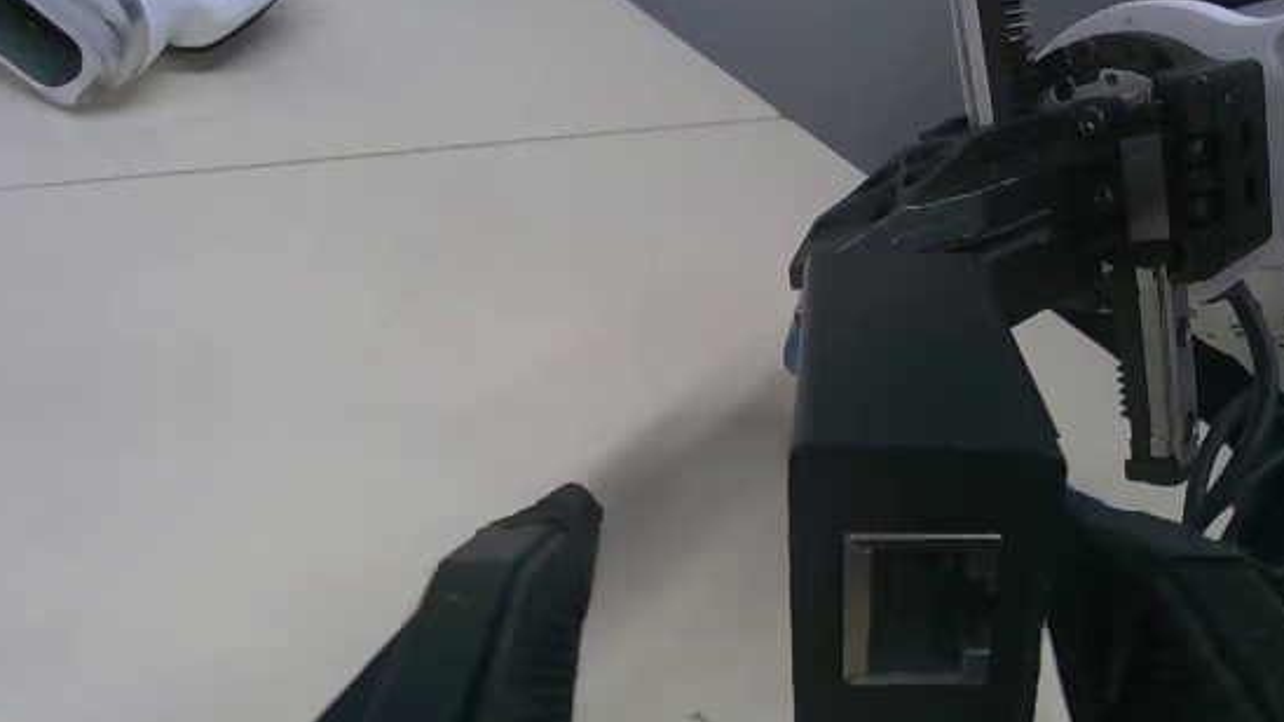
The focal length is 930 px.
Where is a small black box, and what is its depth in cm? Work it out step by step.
Location: (914, 584)
Edge pixels: (793, 594), (1041, 611)
Span in the image = √((1041 − 793)² + (611 − 594)²) = 249 px
Physical span ≈ 2.1 cm
Distance = focal length × physical span / span in the image = 930 × 2.1 / 249 = 7.8 cm
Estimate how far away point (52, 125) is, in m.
0.26
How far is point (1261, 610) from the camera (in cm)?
7.2
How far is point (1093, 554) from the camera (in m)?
0.09
